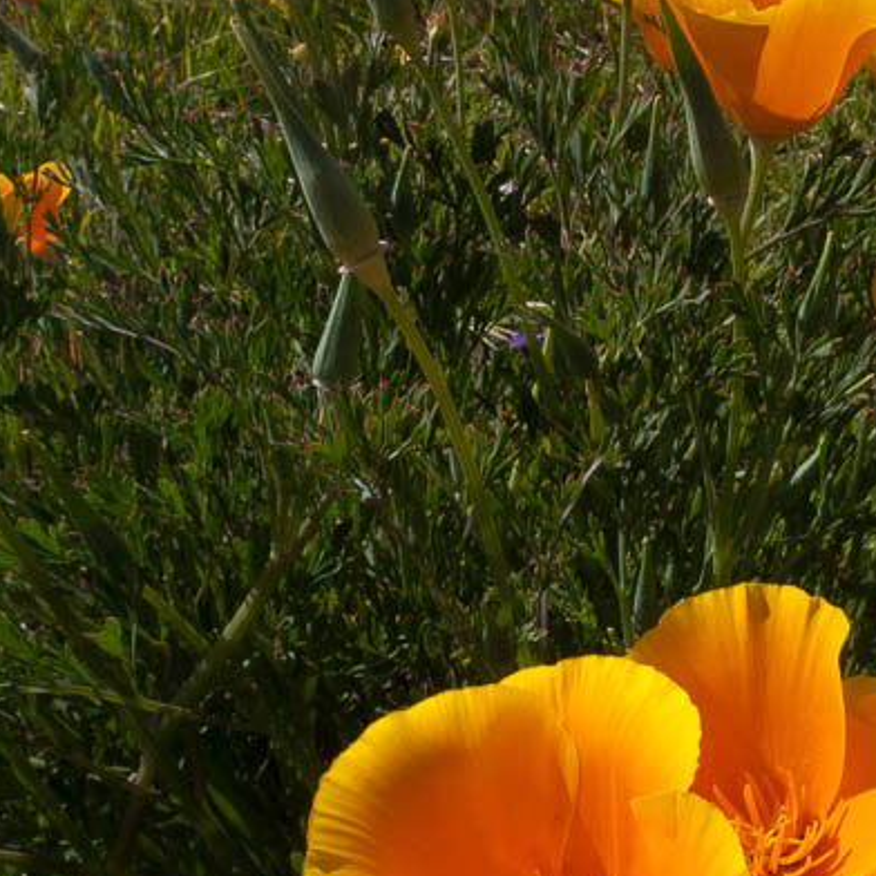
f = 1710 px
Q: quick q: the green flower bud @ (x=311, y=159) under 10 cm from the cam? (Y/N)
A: N.
